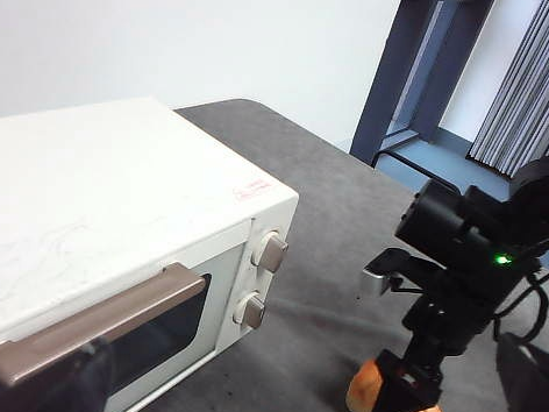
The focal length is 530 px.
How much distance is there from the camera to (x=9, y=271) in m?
0.31

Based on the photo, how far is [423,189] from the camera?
439 millimetres

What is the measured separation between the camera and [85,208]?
380 millimetres

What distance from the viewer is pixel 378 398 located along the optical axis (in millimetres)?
490

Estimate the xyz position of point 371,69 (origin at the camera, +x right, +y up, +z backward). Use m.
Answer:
(0.286, 0.403, -1.557)

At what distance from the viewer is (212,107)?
1.13m

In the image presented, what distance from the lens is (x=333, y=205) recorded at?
0.91 metres

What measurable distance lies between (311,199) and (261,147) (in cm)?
18.1

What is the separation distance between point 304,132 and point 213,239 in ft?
2.57

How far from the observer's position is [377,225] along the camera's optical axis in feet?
2.94

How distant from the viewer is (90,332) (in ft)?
1.00

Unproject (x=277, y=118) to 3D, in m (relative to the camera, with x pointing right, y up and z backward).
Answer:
(0.007, 0.195, -1.180)

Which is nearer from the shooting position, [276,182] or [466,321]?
[466,321]

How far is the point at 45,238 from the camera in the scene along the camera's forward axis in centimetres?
34.3

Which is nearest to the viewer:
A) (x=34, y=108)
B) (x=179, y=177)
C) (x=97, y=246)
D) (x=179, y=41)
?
(x=97, y=246)

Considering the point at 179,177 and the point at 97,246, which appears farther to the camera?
the point at 179,177

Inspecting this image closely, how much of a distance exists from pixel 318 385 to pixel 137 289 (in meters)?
0.29

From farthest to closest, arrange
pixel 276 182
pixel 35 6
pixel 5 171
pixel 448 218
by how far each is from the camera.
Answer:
1. pixel 35 6
2. pixel 276 182
3. pixel 448 218
4. pixel 5 171

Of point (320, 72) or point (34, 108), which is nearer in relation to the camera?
point (34, 108)

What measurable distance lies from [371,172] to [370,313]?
0.44 m

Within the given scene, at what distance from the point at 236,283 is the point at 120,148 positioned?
154 millimetres

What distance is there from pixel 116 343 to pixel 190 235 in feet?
0.37

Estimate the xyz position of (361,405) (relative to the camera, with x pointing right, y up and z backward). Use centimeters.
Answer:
(8.6, -19.9, -51.8)
